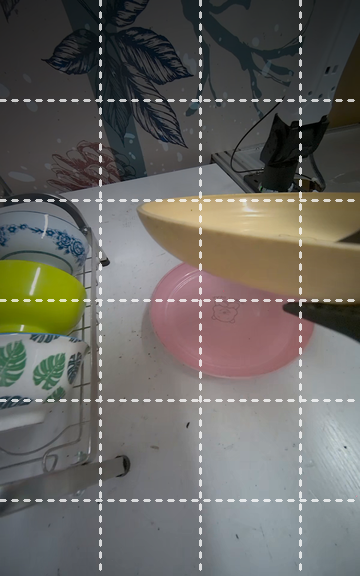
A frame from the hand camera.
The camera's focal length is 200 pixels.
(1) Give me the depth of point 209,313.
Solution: ~293 mm
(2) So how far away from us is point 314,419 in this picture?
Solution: ~207 mm
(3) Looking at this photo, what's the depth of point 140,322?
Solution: ~301 mm
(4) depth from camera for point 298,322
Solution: ~258 mm
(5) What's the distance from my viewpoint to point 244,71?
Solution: ~553 mm
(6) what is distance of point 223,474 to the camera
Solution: ~189 mm
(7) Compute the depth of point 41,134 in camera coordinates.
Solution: ~569 mm
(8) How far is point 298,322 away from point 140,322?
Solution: ~201 mm
